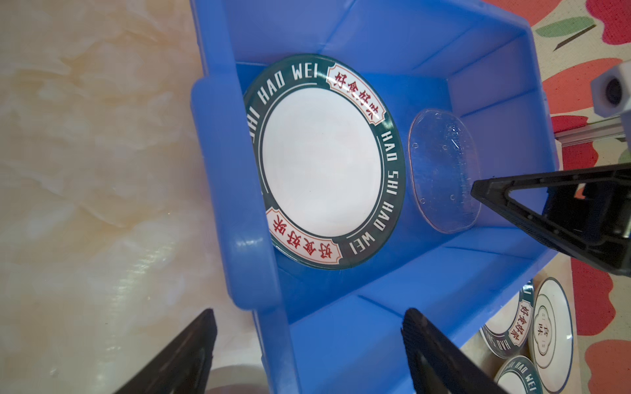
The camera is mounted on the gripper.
Which direction, left or right, aligns the end effector with the blue bin located at <219, 171>? Reply in plain English. To grasp the blue bin located at <219, 171>, the jaws have to slide left.
The green-rimmed plate located at <320, 166>: nearer than 30 cm to the end effector's fingertips? yes
depth of the blue bin located at <219, 171>
Reply in plain English. The blue bin located at <219, 171> sits 8.6 cm from the camera.
wrist cam: the blue bin located at <219, 171> above or below the jaws' center line, how far
Reply in plain English. In tool coordinates, the vertical delta from the gripper's pointing axis to the blue bin located at <219, 171> is 5.6 cm up.
